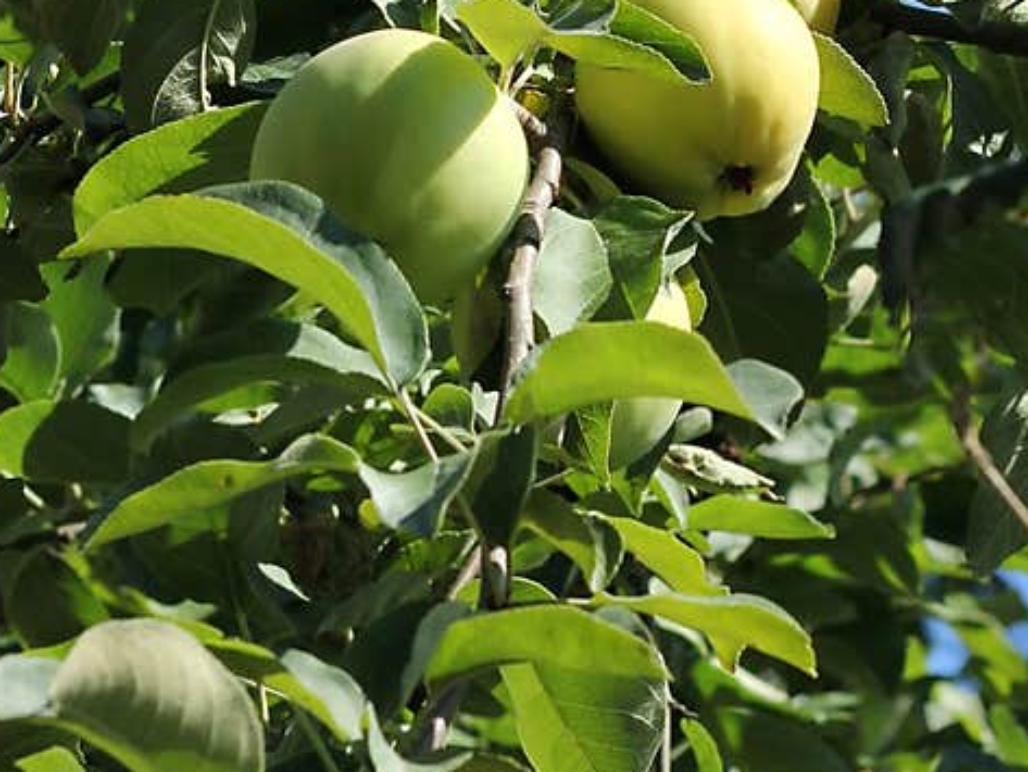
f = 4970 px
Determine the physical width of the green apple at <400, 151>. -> 0.07 metres.
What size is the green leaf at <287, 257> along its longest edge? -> 0.08 metres.
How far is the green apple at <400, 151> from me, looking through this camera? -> 1.32 metres.
